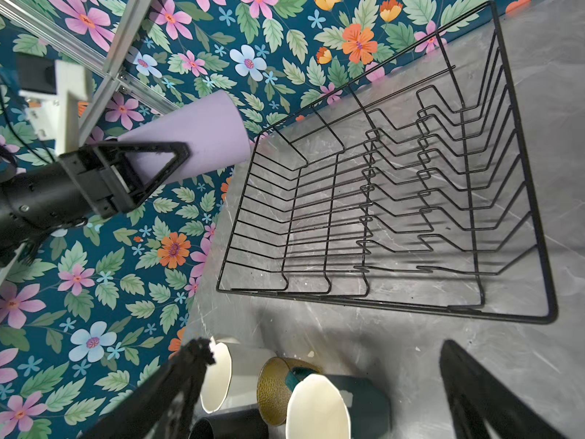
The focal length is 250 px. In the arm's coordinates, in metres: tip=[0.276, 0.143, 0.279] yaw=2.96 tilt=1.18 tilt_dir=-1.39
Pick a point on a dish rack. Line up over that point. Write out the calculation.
Dish rack: pixel (389, 211)
Going straight down, the gripper lands at: (477, 369)
Offset right in the image ~ -0.059 m
Offset up in the image ~ 0.212 m
Image right, in the arm's axes = (cos(yaw), sin(yaw)) = (cos(2.96), sin(2.96)) = (-0.984, 0.181)
Image up, in the arm's axes = (-sin(yaw), cos(yaw)) = (-0.181, -0.984)
Move = offset right * image right + offset up * image up = -0.059 * (-0.984, 0.181) + 0.212 * (-0.181, -0.984) = (0.020, -0.219) m
Goal = tip + move = (0.276, 0.143) + (0.020, -0.219) = (0.296, -0.076) m
Length of the move = sqrt(0.020**2 + (-0.219)**2) = 0.220 m
Lined up already (within 0.02 m)? 0.220 >= 0.02, so no
